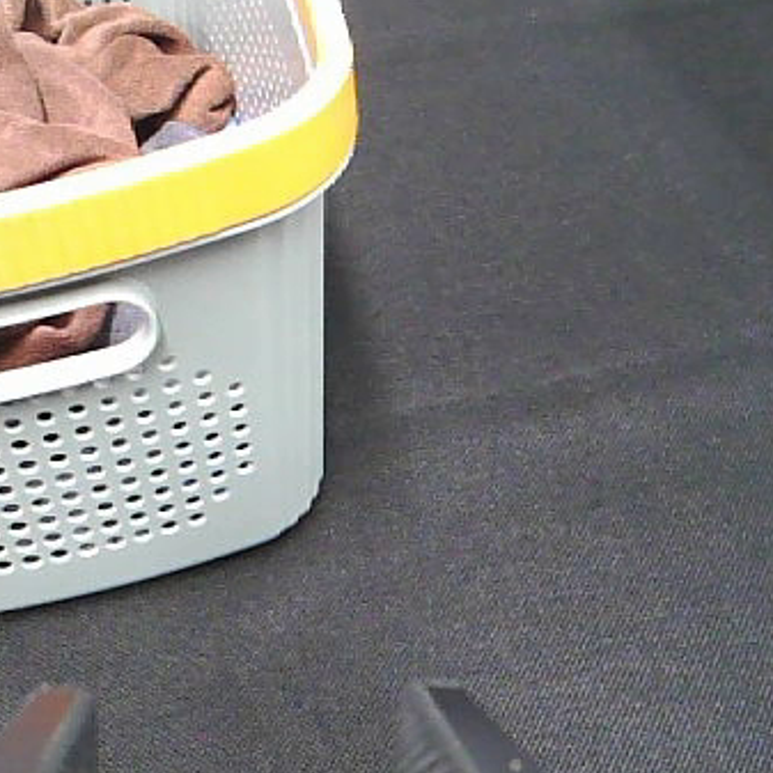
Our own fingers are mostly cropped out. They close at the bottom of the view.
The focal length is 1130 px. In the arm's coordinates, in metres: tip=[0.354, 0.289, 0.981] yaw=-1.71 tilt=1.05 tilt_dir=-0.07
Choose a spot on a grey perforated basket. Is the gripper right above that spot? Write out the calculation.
Grey perforated basket: at (3, 462)
Going straight down, the gripper lands: below the picture
Offset right in the picture ~ -0.089 m
Offset up in the picture ~ 0.177 m
Picture right, in the arm's axes = (cos(yaw), sin(yaw)) = (cos(-1.71), sin(-1.71)) = (-0.139, -0.990)
Picture up, in the arm's axes = (-sin(yaw), cos(yaw)) = (0.990, -0.139)
Move = offset right * picture right + offset up * picture up = -0.089 * (-0.139, -0.990) + 0.177 * (0.990, -0.139) = (0.188, 0.064) m
Goal = tip + move = (0.354, 0.289) + (0.188, 0.064) = (0.542, 0.353) m
Distance to move = sqrt(0.188**2 + 0.064**2) = 0.199 m
Lined up (within 0.02 m)? 0.199 >= 0.02, so no
